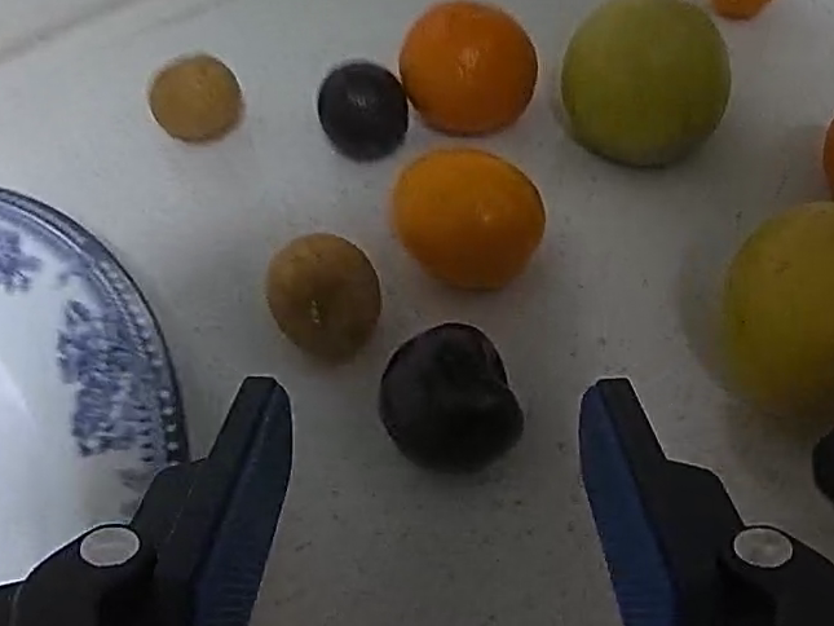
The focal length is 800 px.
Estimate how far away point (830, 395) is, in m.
0.14
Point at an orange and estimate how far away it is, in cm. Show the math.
Pixel: (467, 217)
Edges: (397, 175), (530, 257)
Apparent size = √((530 - 397)² + (257 - 175)²) = 156 px
True size ≈ 3.7 cm
Distance = focal length · true size / apparent size = 800 · 3.7 / 156 = 19.0 cm
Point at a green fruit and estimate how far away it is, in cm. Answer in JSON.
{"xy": [645, 75], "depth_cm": 20.1}
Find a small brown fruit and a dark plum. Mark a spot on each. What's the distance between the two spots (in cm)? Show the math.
Small brown fruit: pixel (322, 295), depth ≈ 17.0 cm
Dark plum: pixel (451, 395), depth ≈ 15.0 cm
Offset in the image plane ≈ 3.2 cm
Depth offset = 17.0 - 15.0 = 2.0 cm
Total distance = √(offset in the image plane² + depth offset²) = √(3.2² + 2.0²) = 3.8 cm
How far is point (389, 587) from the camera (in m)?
0.14
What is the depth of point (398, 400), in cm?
15.2
